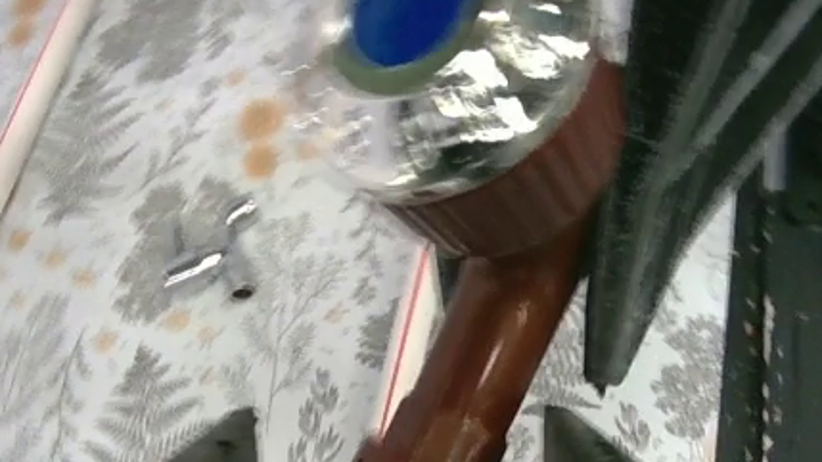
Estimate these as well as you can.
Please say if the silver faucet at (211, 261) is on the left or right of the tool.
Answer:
left
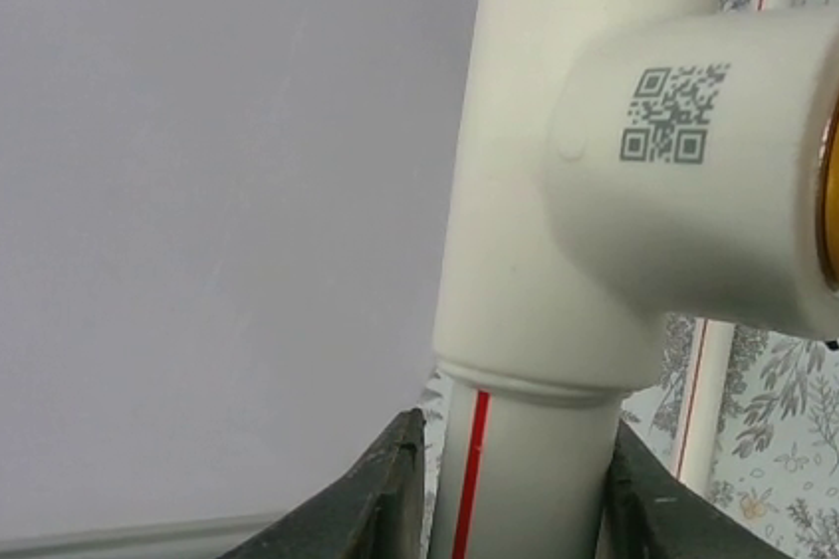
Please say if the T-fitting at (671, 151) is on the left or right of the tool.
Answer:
right
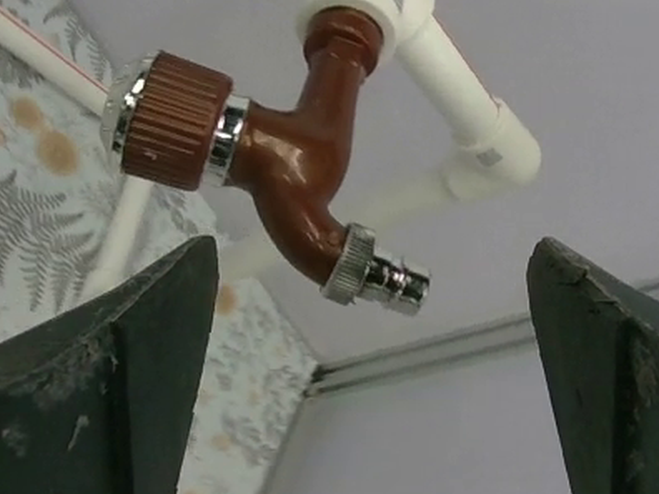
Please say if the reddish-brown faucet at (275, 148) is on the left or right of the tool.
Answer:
left
